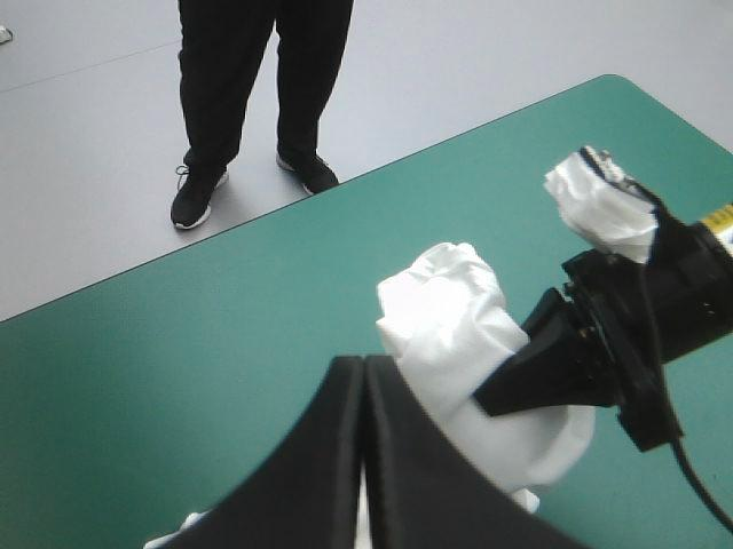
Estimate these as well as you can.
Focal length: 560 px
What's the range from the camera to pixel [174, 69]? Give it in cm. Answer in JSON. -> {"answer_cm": 202.4}
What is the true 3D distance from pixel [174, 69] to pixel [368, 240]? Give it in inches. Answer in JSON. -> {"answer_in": 65.0}
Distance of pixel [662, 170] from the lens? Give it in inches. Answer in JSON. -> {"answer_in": 28.7}
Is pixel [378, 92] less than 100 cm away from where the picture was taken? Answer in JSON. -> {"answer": false}
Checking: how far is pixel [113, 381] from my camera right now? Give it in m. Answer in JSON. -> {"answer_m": 0.542}
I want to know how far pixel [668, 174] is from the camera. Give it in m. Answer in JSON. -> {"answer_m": 0.724}
